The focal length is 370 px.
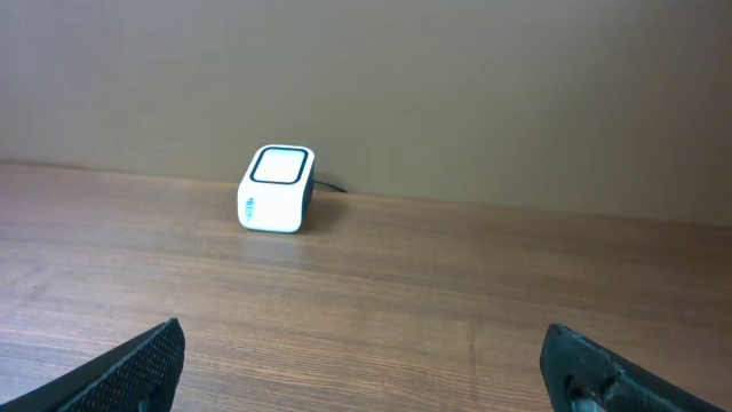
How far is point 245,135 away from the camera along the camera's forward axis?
62.5 cm

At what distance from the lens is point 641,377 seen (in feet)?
0.216

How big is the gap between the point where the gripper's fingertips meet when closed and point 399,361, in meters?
0.249

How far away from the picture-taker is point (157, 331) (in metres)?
0.084

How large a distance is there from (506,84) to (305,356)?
0.458 m

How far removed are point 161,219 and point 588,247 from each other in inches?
23.71

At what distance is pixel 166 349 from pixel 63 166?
809 mm

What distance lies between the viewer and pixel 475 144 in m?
0.583

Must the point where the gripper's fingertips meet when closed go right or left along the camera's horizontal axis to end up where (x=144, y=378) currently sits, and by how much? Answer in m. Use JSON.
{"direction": "left", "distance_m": 0.046}

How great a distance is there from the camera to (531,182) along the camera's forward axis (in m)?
0.599

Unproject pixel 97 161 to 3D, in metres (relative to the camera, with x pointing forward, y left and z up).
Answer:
(0.683, 0.492, 0.079)

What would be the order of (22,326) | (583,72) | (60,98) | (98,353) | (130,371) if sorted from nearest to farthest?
(130,371), (98,353), (22,326), (583,72), (60,98)

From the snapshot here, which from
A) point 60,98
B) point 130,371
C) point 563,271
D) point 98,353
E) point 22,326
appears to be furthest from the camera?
point 60,98

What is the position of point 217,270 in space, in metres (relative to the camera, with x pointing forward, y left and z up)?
(0.428, 0.167, -0.076)

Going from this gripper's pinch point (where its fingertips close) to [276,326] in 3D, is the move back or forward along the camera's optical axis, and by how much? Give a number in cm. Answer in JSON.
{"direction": "forward", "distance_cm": 25.6}

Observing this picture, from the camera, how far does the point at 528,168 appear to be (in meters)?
0.589

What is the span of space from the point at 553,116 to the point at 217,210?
1.718 ft

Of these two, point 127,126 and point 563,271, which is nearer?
point 563,271

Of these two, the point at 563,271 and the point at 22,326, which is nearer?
the point at 22,326

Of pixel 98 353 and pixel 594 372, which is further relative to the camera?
pixel 98 353

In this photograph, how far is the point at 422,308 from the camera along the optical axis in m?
0.384

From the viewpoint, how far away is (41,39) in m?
0.597

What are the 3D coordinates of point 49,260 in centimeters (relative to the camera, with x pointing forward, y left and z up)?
(43.1, 36.7, -6.5)

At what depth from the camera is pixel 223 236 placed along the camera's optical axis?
49.8 cm

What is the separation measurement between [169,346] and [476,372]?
287 millimetres

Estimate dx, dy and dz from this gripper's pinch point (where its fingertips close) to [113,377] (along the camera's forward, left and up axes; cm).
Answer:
(-2.6, 4.6, 0.3)

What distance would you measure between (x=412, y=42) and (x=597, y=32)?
25.0 cm
